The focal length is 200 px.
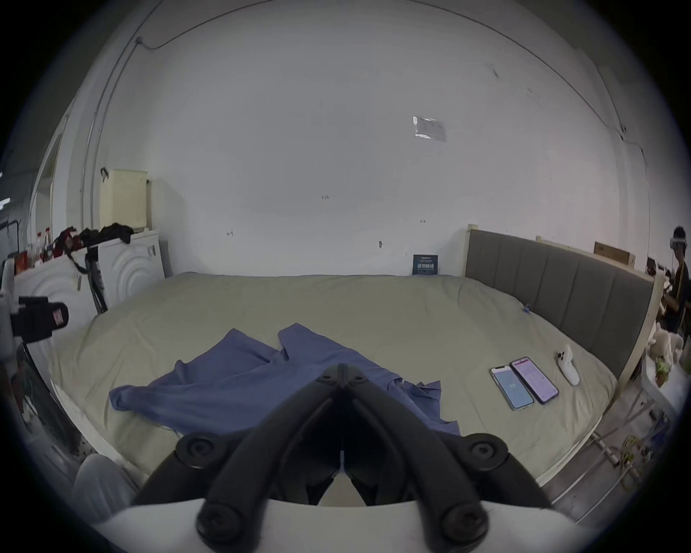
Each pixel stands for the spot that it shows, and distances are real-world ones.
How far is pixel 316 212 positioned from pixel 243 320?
766 mm

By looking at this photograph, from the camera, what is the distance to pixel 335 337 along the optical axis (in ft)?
1.86

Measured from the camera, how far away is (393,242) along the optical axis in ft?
4.00

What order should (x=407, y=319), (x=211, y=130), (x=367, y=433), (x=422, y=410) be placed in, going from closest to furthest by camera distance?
(x=367, y=433)
(x=422, y=410)
(x=407, y=319)
(x=211, y=130)

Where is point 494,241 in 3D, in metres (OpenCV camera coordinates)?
(0.783, -0.187, 0.883)

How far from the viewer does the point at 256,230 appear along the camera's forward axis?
1.18 m

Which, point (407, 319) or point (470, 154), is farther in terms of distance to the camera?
point (470, 154)

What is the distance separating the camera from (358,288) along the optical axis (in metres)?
0.97

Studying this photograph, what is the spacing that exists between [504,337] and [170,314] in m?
1.20

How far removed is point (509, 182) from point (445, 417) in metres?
1.62

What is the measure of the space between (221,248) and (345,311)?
3.294ft

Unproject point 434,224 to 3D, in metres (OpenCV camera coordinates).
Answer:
(0.566, -0.335, 1.195)

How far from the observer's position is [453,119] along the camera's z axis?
38.74 inches

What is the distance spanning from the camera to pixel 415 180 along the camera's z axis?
44.09 inches

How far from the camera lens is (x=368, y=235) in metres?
1.21

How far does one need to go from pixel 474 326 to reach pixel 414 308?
0.24 metres

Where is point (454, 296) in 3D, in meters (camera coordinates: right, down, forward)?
(0.485, 0.089, 0.830)

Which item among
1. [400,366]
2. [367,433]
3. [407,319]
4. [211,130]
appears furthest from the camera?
[211,130]

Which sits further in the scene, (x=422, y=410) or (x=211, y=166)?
(x=211, y=166)

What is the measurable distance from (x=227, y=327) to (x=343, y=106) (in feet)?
4.37

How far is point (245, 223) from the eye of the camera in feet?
3.82

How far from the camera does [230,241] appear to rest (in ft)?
3.90

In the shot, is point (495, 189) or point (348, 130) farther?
point (495, 189)
